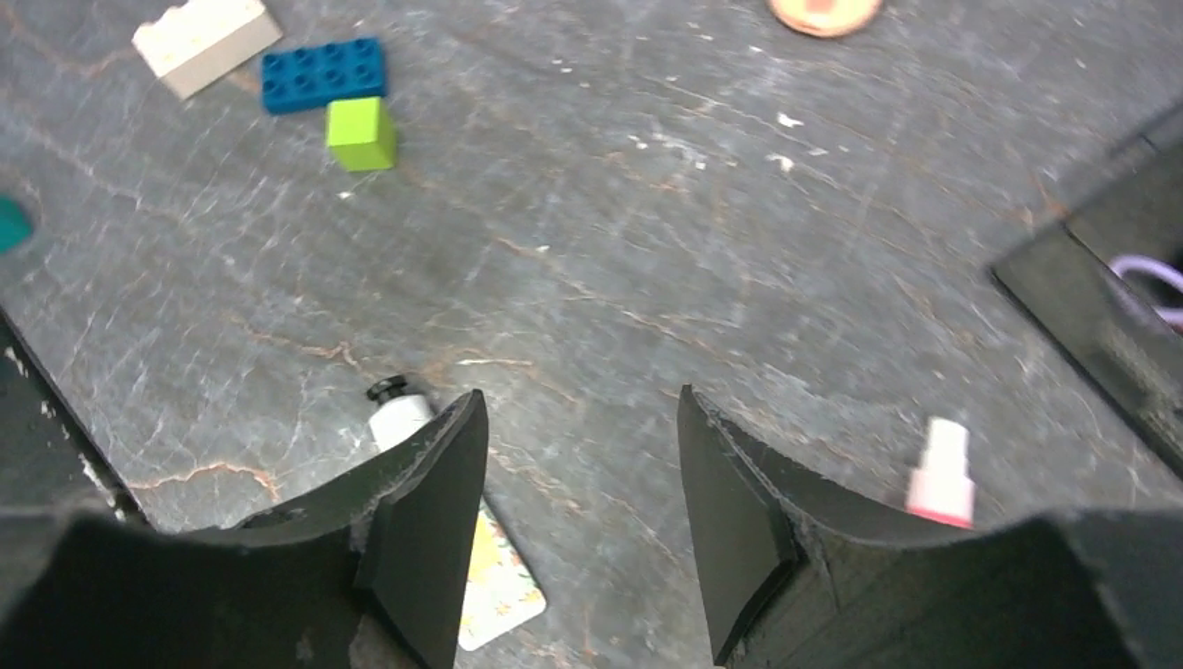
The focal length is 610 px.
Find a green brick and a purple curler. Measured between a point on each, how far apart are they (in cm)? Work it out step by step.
Green brick: at (359, 138), depth ≈ 28.4 cm
Purple curler: at (1127, 264), depth ≈ 27.2 cm
Offset across the image ≈ 35.9 cm
Depth offset = 28.4 - 27.2 = 1.2 cm
Distance = √(offset across the image² + depth offset²) = √(35.9² + 1.2²) = 35.9 cm
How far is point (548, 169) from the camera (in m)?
0.30
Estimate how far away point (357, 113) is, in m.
0.29
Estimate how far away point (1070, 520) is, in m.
0.03
